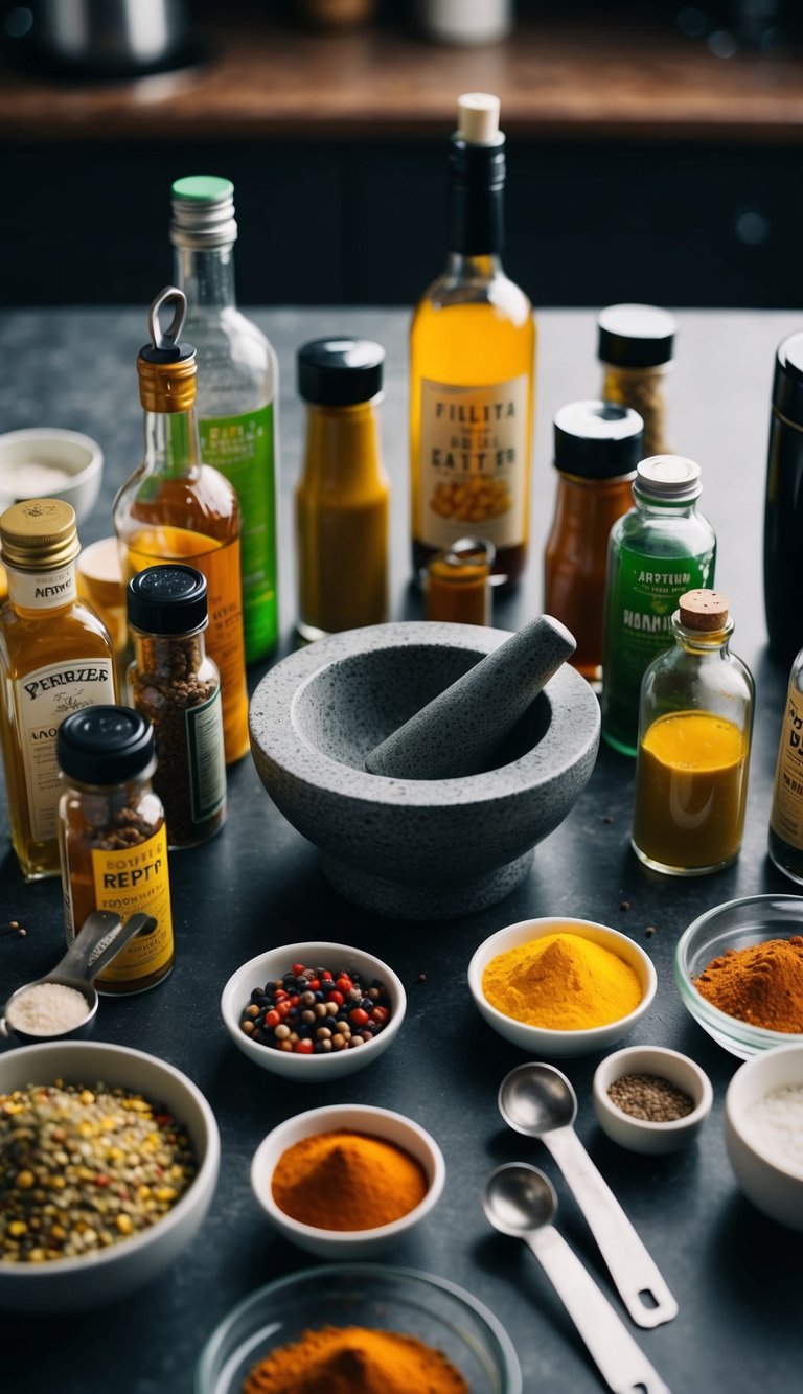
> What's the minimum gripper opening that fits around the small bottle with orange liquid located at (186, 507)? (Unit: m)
0.060 m.
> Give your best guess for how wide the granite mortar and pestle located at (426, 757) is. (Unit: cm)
15.6 cm.
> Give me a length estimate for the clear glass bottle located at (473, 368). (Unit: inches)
10.0 in.
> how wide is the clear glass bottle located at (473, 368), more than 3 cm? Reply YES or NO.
YES.
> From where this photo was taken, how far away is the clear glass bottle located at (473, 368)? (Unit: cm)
130.0 cm.
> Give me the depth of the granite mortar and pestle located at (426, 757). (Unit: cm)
111.7 cm.
